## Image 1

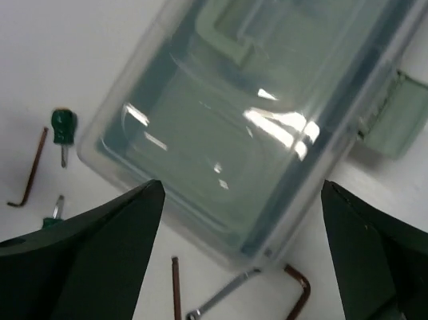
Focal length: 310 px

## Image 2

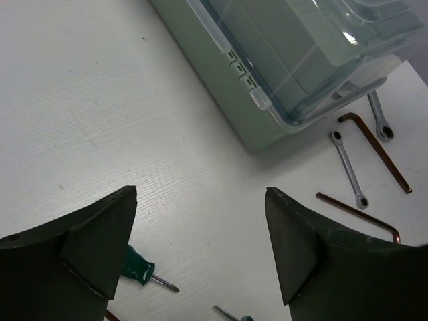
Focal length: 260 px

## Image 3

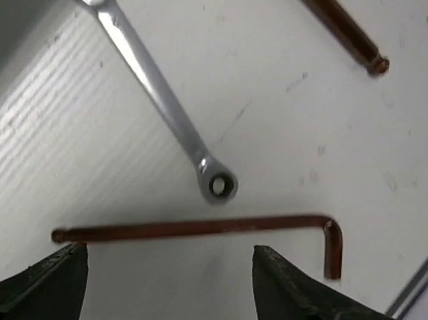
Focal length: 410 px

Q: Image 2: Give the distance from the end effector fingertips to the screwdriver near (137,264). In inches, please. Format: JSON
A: {"result_in": 6.7}
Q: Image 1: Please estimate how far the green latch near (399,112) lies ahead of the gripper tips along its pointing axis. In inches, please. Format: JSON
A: {"result_in": 6.2}
